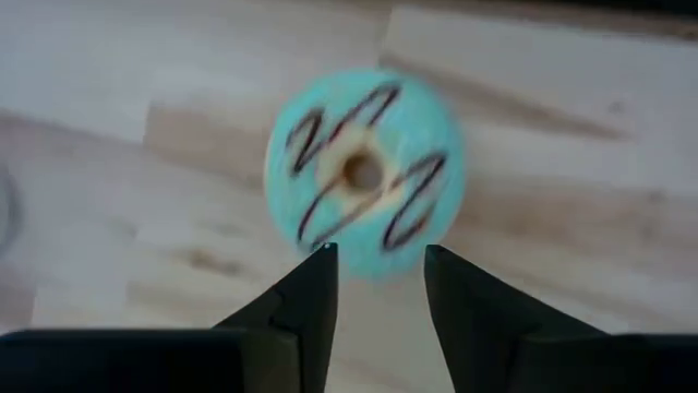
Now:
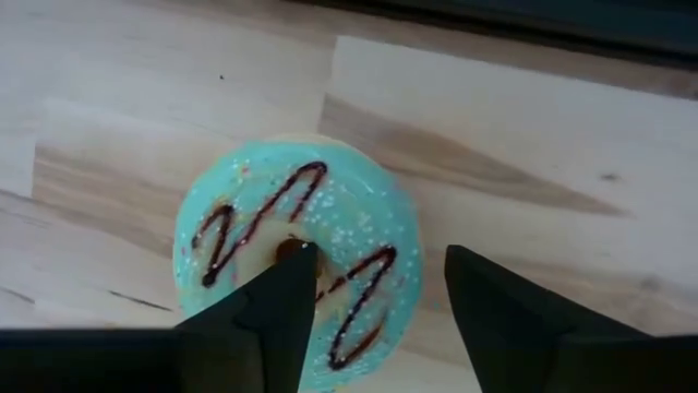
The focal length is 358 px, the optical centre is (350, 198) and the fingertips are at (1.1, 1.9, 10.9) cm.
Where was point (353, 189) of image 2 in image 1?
[419, 106]
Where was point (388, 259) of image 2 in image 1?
[438, 165]
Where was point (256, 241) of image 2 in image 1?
[338, 142]
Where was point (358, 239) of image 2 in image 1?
[419, 145]
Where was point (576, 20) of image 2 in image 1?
out of view
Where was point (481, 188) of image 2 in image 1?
[509, 122]
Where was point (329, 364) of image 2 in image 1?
[382, 246]
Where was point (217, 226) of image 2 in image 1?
[308, 128]
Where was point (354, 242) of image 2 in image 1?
[415, 147]
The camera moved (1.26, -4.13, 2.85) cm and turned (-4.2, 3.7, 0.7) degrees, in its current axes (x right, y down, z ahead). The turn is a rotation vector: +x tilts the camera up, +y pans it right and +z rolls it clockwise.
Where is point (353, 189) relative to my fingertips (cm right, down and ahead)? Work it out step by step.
Same point in image 1: (419, 106)
Lens distortion: small
Without the rotation = (419, 106) rotated by (4.2, -3.7, -0.7) degrees = (395, 78)
Shift in y = 78 - 189 = -111 px
Pixels from centre = 78 - 198 = -120 px
Depth = (focal length * move down - pixels from centre * move ahead) / shift = (358 * (-4.13) - (-120) * 2.85) / (-111) = (-1478.54 - (-342)) / (-111) = -1136.54 / (-111) = 10.2 cm
Right of the camera = (x - centre x) * depth / focal length = (353 - 350) * 10.2 / 358 = 0.1 cm
Down from the camera = (y - centre y) * depth / focal length = (189 - 198) * 10.2 / 358 = -0.3 cm
Offset = (right, down, depth) - fingertips = (0.1, -0.3, 10.2) - (1.1, 1.9, 10.9) = (-1.0, -2.2, -0.7) cm
Would the fingertips close on that exact spot? no
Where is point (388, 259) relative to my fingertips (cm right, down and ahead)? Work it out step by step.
Same point in image 1: (438, 165)
Lens distortion: small
Without the rotation = (438, 165) rotated by (4.2, -3.7, -0.7) degrees = (414, 138)
Shift in y = 138 - 259 = -121 px
Pixels from centre = 138 - 198 = -60 px
Depth = (focal length * move down - pixels from centre * move ahead) / shift = (358 * (-4.13) - (-60) * 2.85) / (-121) = (-1478.54 - (-171)) / (-121) = -1307.54 / (-121) = 10.8 cm
Right of the camera = (x - centre x) * depth / focal length = (388 - 350) * 10.8 / 358 = 1.1 cm
Down from the camera = (y - centre y) * depth / focal length = (259 - 198) * 10.8 / 358 = 1.8 cm
Offset = (right, down, depth) - fingertips = (1.1, 1.8, 10.8) - (1.1, 1.9, 10.9) = (0.0, -0.1, -0.1) cm
Would the fingertips close on that exact spot? yes
